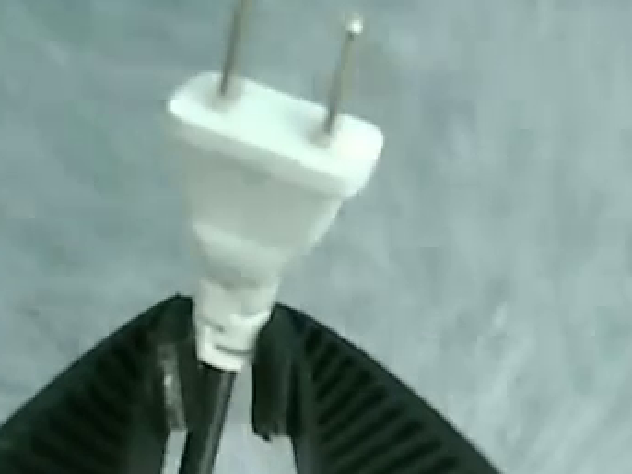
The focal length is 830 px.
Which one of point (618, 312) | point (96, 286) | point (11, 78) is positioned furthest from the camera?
point (618, 312)

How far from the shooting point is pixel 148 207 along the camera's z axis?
208 mm

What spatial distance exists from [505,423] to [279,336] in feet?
0.454

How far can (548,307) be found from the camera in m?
0.232

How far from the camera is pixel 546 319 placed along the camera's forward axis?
233 mm

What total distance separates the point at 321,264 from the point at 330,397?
110 millimetres

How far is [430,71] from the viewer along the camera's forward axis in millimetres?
204

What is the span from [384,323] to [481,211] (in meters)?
0.040

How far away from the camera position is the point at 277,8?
0.194 meters

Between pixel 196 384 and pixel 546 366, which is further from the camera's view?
pixel 546 366

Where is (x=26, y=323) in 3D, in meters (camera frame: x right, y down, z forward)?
(-0.074, 0.022, 0.215)

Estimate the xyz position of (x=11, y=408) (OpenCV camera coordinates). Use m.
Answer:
(-0.080, 0.045, 0.222)

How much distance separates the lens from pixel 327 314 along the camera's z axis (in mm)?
224

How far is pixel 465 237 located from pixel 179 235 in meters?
0.075

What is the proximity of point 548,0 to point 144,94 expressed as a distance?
10.1 cm

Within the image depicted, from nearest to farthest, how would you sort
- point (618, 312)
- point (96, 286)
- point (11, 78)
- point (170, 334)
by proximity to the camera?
1. point (170, 334)
2. point (11, 78)
3. point (96, 286)
4. point (618, 312)

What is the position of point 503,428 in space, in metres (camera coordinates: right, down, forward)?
(0.053, 0.054, 0.243)

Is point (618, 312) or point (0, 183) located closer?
point (0, 183)

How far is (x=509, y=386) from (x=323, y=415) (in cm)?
14.4

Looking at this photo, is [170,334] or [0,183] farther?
[0,183]

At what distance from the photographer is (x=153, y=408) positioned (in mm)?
110

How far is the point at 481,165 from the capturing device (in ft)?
0.705

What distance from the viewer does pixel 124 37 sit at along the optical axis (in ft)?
0.631
